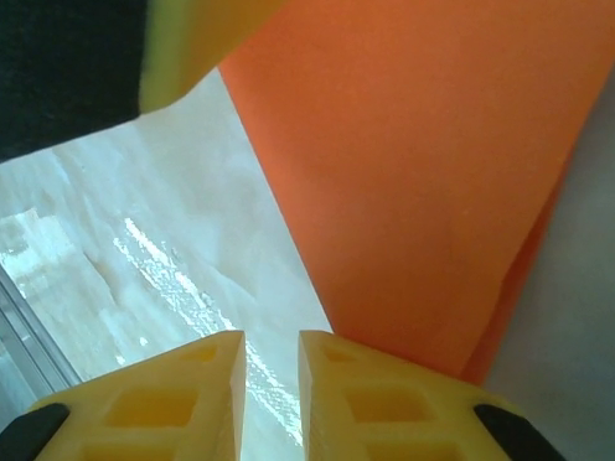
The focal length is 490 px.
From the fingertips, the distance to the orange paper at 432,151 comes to 0.05 m.
